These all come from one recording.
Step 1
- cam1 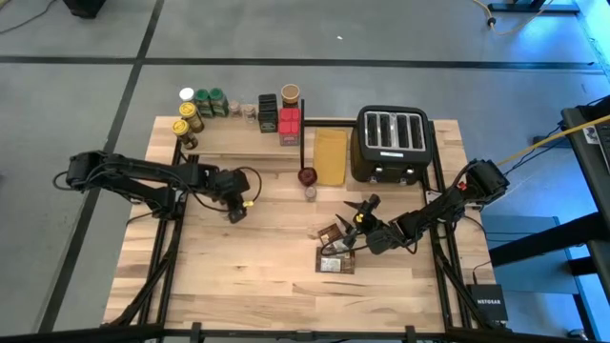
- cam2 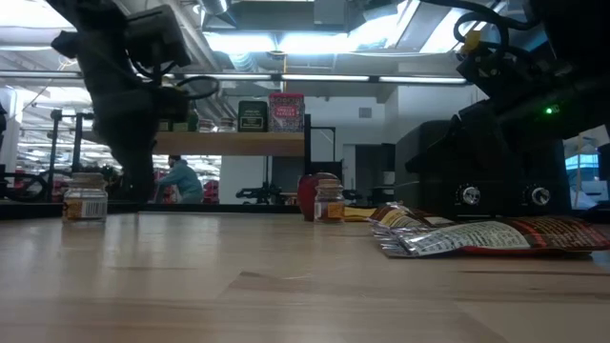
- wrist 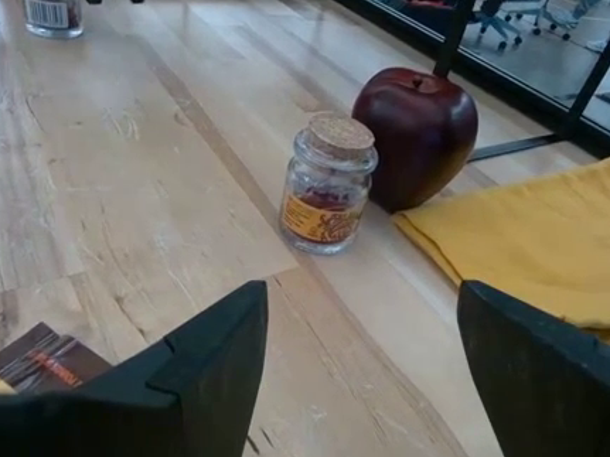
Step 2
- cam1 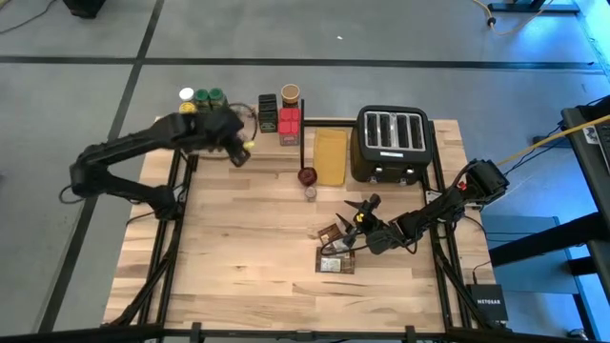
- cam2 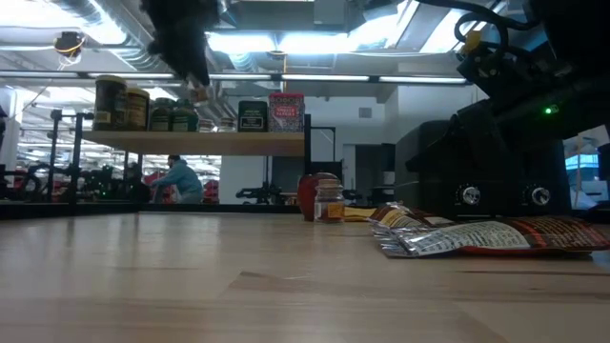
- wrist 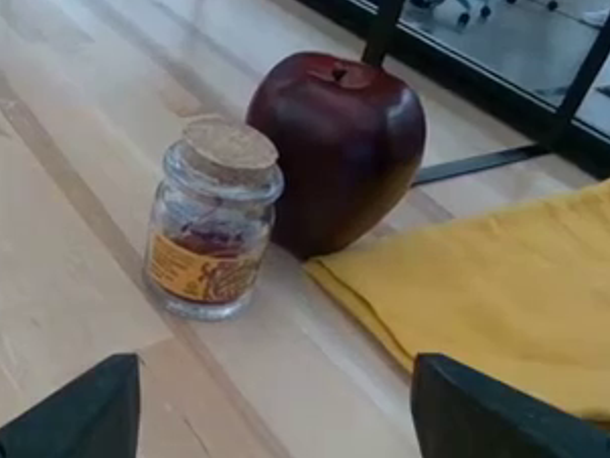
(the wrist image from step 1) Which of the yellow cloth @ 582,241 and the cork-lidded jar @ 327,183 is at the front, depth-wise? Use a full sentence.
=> Weighing the yellow cloth @ 582,241 against the cork-lidded jar @ 327,183 for camera distance, the nearer is the cork-lidded jar.
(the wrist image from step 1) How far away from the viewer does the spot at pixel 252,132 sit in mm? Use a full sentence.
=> From the lens, the spot at pixel 252,132 is about 310 mm away.
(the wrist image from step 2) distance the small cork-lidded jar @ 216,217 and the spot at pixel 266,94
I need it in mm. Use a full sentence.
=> The vector from the small cork-lidded jar @ 216,217 to the spot at pixel 266,94 has a length of 61 mm.
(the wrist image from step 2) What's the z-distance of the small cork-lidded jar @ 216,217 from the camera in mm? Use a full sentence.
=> The camera sees the small cork-lidded jar @ 216,217 at a depth of 204 mm.
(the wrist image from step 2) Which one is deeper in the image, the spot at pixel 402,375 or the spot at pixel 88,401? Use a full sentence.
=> Comparing the spot at pixel 88,401 with the spot at pixel 402,375, the object at greater depth is the spot at pixel 402,375.
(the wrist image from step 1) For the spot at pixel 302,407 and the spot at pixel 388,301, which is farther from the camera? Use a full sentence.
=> Of the spot at pixel 302,407 and the spot at pixel 388,301, the more remote from the camera is the spot at pixel 388,301.
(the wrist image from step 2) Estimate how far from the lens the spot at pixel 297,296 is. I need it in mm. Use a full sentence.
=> The range from the camera to the spot at pixel 297,296 is 250 mm.
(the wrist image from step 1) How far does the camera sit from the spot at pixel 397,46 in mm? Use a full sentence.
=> The spot at pixel 397,46 sits 519 mm from the camera.
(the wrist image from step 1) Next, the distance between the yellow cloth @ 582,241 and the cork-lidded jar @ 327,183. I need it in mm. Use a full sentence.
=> distance from the yellow cloth @ 582,241 to the cork-lidded jar @ 327,183 is roughly 172 mm
